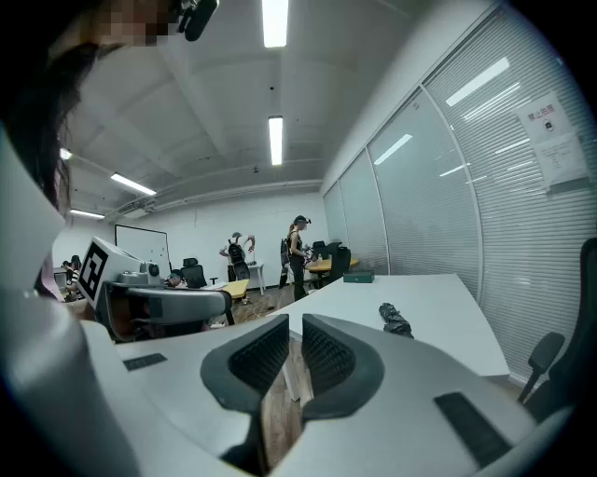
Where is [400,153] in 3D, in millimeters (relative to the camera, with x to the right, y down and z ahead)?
(1065, -891, 1145)

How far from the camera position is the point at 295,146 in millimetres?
3038

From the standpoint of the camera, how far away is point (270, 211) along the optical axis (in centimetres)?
345.6

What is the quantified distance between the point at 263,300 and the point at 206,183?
3.442 metres

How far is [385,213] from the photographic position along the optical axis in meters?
1.564

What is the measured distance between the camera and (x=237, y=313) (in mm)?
2141

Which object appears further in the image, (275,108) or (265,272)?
(265,272)

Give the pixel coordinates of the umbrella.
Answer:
(395, 319)

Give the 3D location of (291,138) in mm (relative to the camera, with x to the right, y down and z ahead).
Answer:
(-154, -2240, 2753)

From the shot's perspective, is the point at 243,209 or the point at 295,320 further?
the point at 243,209

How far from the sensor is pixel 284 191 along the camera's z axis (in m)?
3.538

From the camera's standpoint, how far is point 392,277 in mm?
1028

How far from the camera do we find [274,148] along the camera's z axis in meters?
2.104

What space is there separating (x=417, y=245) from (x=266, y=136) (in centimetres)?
326.5

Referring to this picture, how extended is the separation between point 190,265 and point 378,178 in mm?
3444

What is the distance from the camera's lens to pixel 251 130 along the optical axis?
93.08 inches

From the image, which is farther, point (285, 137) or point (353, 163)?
point (285, 137)

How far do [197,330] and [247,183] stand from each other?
3.948 meters
